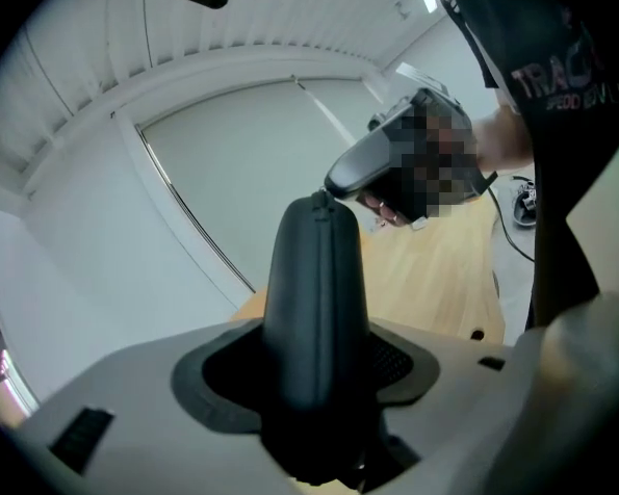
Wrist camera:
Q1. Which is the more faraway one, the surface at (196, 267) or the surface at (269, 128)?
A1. surface at (269, 128)

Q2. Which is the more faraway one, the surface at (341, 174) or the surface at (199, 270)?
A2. surface at (199, 270)

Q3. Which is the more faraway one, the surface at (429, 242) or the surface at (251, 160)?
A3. surface at (251, 160)

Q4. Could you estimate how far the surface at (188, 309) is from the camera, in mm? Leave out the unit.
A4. 623

